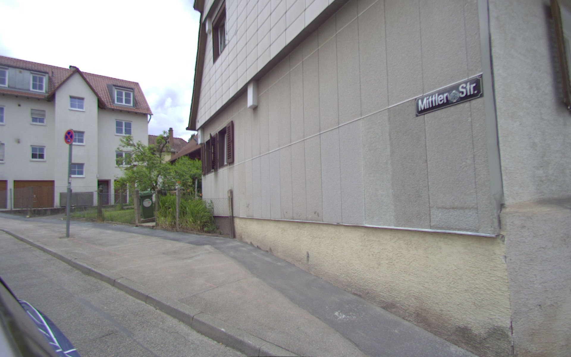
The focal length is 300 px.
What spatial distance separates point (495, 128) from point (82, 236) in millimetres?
10332

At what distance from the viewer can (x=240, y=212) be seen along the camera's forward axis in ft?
23.0

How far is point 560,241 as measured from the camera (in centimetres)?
223

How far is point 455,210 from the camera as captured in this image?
2.54 meters

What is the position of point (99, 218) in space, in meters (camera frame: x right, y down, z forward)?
(-6.78, 1.49, 11.09)

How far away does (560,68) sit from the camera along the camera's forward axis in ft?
9.78

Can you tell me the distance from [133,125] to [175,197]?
2218cm

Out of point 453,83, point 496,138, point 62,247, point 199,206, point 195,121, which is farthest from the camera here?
point 195,121

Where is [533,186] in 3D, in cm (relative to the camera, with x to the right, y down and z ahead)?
(209, 8, 247)

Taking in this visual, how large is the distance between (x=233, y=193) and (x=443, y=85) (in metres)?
5.62

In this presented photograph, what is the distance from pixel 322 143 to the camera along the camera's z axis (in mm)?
4217

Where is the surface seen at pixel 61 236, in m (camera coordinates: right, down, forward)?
(-6.79, 1.76, 9.16)

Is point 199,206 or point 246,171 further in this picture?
point 199,206

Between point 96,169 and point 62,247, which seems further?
point 96,169

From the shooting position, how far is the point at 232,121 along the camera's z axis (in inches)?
301

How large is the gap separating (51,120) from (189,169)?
58.5 ft

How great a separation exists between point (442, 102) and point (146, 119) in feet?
97.8

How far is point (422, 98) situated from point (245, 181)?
458 cm

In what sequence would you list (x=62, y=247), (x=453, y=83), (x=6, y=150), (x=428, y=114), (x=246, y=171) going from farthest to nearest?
(x=6, y=150), (x=62, y=247), (x=246, y=171), (x=428, y=114), (x=453, y=83)

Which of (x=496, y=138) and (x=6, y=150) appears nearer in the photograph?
(x=496, y=138)

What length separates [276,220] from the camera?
5354mm

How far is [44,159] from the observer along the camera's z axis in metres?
26.2

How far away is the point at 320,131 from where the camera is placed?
4.25 metres
